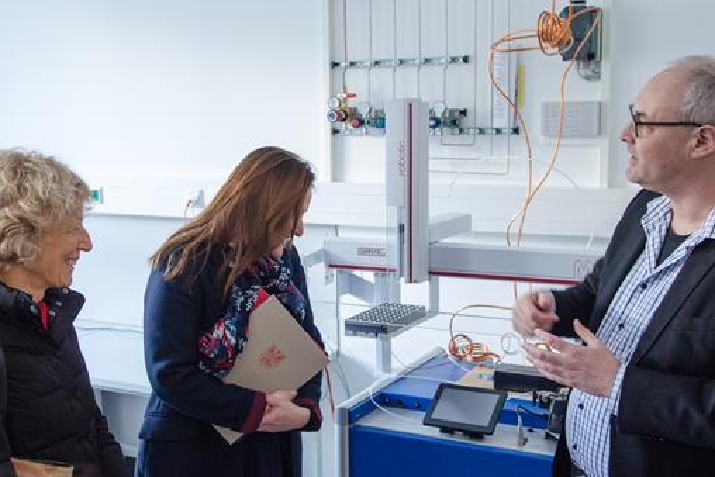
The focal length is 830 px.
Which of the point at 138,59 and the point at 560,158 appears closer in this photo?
the point at 560,158

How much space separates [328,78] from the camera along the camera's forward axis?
322 centimetres

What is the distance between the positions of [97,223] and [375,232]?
1.39 m

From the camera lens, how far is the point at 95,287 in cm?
387

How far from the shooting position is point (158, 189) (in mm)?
3552

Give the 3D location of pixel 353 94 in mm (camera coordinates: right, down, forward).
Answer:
(-15, -558, 3219)

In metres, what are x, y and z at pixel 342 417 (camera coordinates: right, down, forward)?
(-0.04, 0.46, 2.14)

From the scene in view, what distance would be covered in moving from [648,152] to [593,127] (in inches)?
49.0

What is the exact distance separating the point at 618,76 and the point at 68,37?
95.7 inches

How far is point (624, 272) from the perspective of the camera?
5.67 feet

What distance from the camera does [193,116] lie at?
353 centimetres

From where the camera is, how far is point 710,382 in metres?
1.45

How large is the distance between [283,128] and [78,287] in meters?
1.36

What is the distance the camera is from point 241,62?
11.2ft

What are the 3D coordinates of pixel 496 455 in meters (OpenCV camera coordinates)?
(0.33, 0.51, 2.00)

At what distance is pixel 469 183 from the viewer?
305cm

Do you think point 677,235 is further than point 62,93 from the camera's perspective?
No

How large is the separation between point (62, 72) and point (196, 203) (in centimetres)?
99

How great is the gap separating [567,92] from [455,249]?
3.41 feet

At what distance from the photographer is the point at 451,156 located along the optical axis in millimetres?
3107

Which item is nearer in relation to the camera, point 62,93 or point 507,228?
point 507,228

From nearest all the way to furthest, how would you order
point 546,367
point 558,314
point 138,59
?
1. point 546,367
2. point 558,314
3. point 138,59

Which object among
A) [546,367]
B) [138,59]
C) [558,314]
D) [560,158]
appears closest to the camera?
[546,367]
